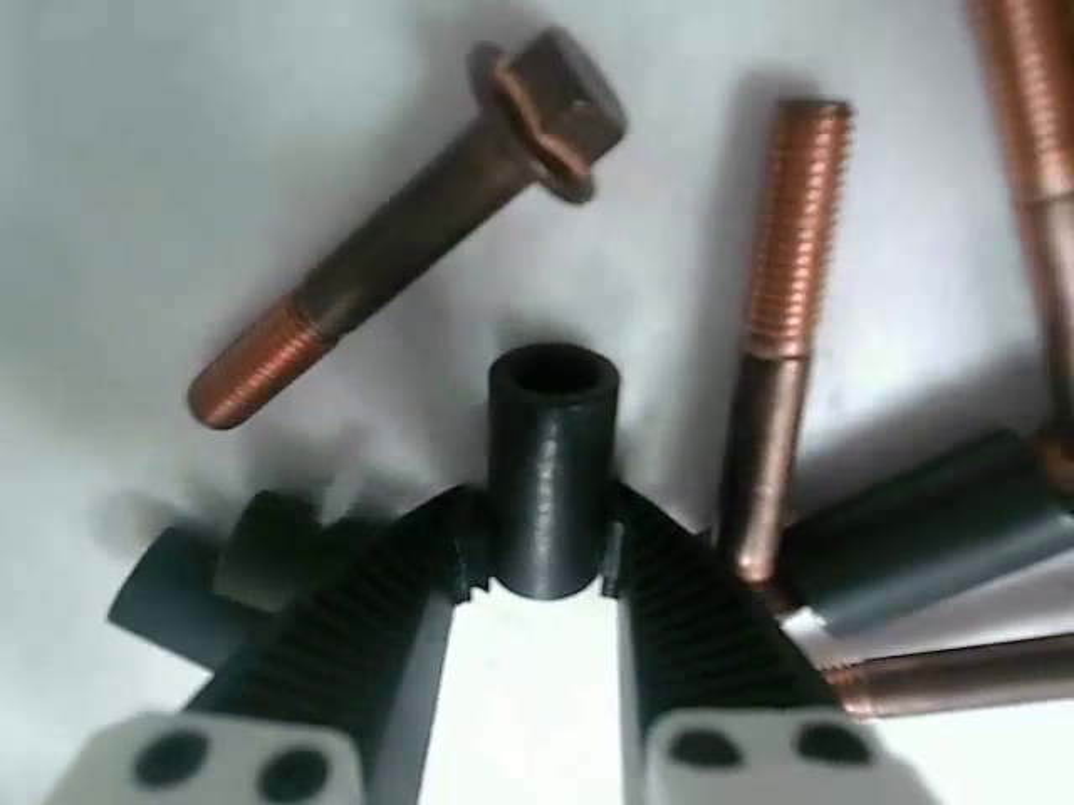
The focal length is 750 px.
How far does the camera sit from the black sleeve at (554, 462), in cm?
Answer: About 10.6 centimeters
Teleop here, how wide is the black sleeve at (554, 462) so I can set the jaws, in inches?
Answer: About 0.7 inches
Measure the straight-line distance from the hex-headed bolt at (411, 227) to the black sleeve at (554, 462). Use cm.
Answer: About 3.7 centimeters
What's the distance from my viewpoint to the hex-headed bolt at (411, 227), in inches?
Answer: About 3.9 inches
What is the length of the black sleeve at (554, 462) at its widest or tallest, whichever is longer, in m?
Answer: About 0.041 meters
